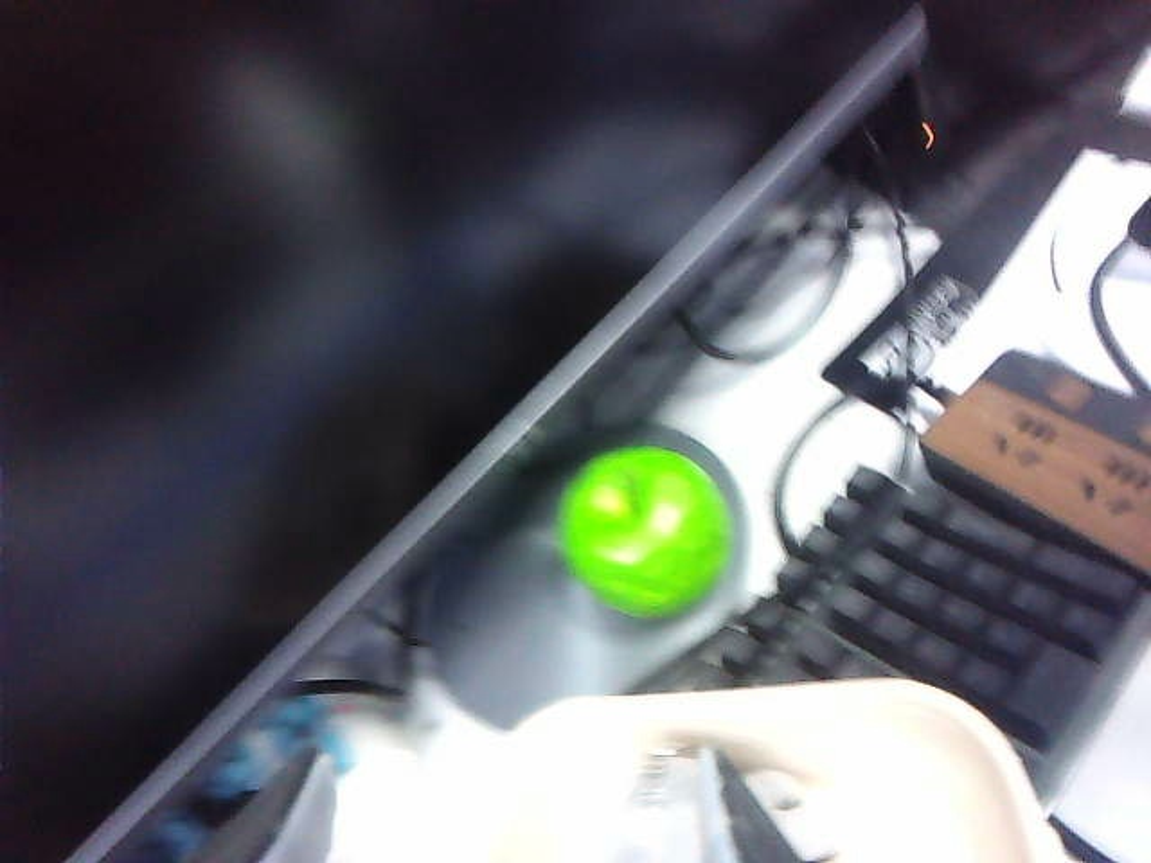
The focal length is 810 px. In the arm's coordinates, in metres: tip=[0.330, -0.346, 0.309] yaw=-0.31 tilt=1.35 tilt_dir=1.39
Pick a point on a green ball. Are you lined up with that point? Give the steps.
Green ball: at (644, 520)
Spot straight below the gripper: below the image
Offset right in the image ≈ -0.064 m
Offset up in the image ≈ 0.199 m
Image right, in the arm's axes = (cos(yaw), sin(yaw)) = (cos(-0.31), sin(-0.31)) = (0.952, -0.305)
Image up, in the arm's axes = (-sin(yaw), cos(yaw)) = (0.305, 0.952)
Move = offset right * image right + offset up * image up = -0.064 * (0.952, -0.305) + 0.199 * (0.305, 0.952) = (0.000, 0.209) m
Target = tip + move = (0.330, -0.346) + (0.000, 0.209) = (0.330, -0.137) m
Distance to move = sqrt(0.000^2 + 0.209^2) = 0.209 m
Lined up (within 0.02 m)? 0.209 >= 0.02, so no
